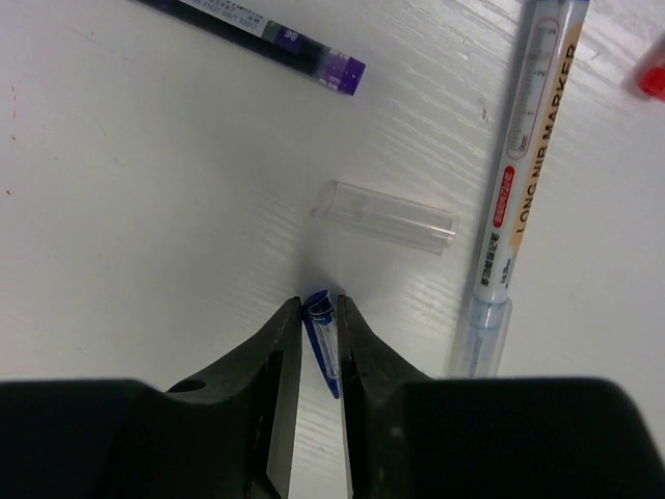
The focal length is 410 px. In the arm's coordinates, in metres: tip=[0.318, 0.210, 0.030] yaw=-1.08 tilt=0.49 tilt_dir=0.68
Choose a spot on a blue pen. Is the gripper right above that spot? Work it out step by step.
Blue pen: at (319, 321)
Where the gripper would land: (320, 305)
Gap right in the picture: about -0.001 m
Gap up in the picture: about -0.005 m
Picture right, in the arm's axes = (cos(yaw), sin(yaw)) = (cos(-1.08), sin(-1.08)) = (0.471, -0.882)
Picture up, in the arm's axes = (-sin(yaw), cos(yaw)) = (0.882, 0.471)
Move = gap right * picture right + gap up * picture up = -0.001 * (0.471, -0.882) + (-0.005) * (0.882, 0.471) = (-0.005, -0.001) m
New position = tip + move = (0.318, 0.210) + (-0.005, -0.001) = (0.313, 0.209) m
Distance to move = sqrt((-0.005)^2 + (-0.001)^2) = 0.005 m
Lined up (within 0.02 m)? 0.005 < 0.02, so yes
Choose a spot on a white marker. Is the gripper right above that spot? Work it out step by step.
White marker: at (557, 18)
Where the gripper would land: (320, 305)
Gap right in the picture: about 0.064 m
Gap up in the picture: about 0.090 m
Picture right, in the arm's axes = (cos(yaw), sin(yaw)) = (cos(-1.08), sin(-1.08)) = (0.471, -0.882)
Picture up, in the arm's axes = (-sin(yaw), cos(yaw)) = (0.882, 0.471)
Move = gap right * picture right + gap up * picture up = 0.064 * (0.471, -0.882) + 0.090 * (0.882, 0.471) = (0.110, -0.014) m
New position = tip + move = (0.318, 0.210) + (0.110, -0.014) = (0.428, 0.196) m
Distance to move = sqrt(0.110^2 + (-0.014)^2) = 0.111 m
Lined up (within 0.02 m)? 0.111 >= 0.02, so no
